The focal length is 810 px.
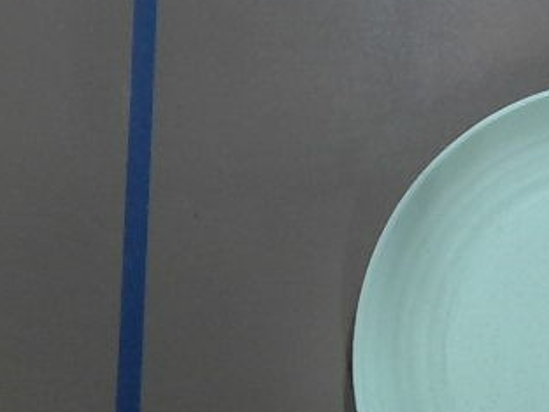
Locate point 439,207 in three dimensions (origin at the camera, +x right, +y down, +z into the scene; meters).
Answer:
(0.069, 0.001, 0.334)

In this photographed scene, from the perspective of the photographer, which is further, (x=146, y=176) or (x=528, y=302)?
(x=146, y=176)

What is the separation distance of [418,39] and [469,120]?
4.3cm

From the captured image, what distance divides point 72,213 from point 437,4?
0.186 m

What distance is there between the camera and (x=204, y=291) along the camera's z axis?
1.170 ft

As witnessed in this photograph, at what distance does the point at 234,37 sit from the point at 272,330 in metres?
0.131

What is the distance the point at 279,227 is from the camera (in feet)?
1.171

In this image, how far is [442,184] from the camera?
332mm

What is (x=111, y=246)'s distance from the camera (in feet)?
1.190

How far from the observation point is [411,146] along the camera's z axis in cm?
35.6

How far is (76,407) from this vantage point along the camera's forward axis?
1.169ft

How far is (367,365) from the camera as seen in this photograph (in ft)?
1.050

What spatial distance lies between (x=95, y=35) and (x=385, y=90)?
0.131m

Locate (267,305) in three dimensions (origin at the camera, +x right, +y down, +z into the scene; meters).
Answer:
(-0.003, 0.043, 0.354)

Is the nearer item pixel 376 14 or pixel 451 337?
pixel 451 337

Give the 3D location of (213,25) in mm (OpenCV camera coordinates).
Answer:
(-27, -81, 370)

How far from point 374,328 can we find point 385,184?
0.067 meters

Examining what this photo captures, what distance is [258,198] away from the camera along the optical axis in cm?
35.9

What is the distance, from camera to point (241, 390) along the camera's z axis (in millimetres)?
350

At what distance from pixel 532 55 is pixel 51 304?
23.8cm

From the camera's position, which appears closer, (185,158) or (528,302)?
(528,302)
